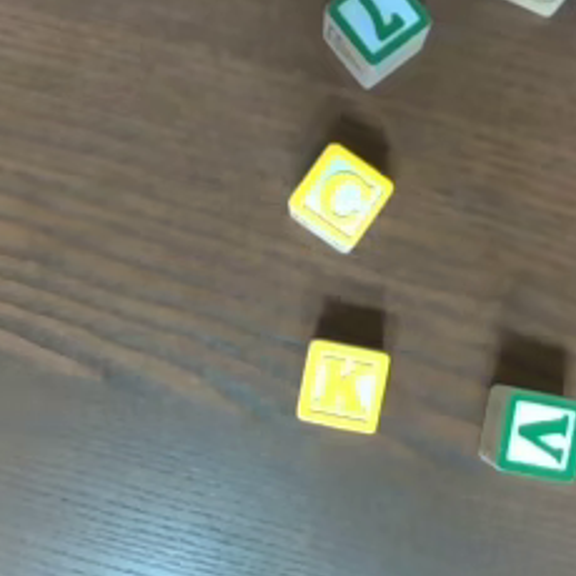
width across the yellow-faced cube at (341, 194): 29 mm
